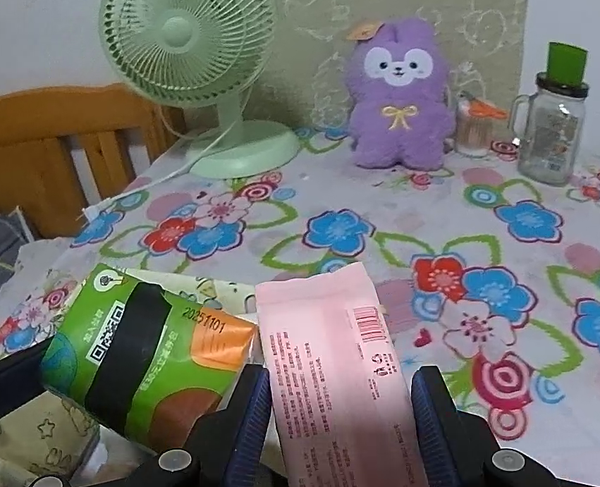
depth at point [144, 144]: 78.3 centimetres
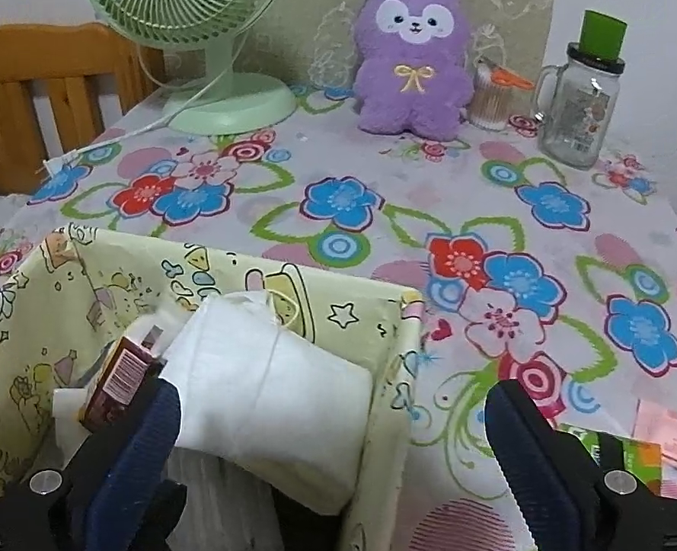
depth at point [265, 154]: 47.9 centimetres
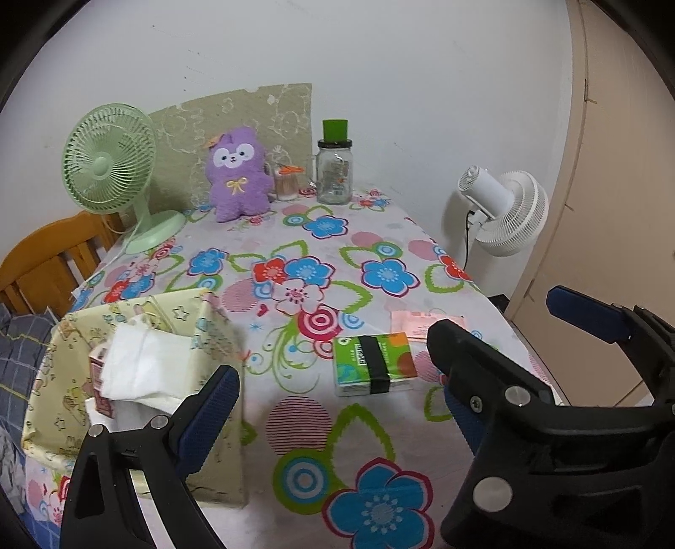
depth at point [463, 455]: 17.4 centimetres
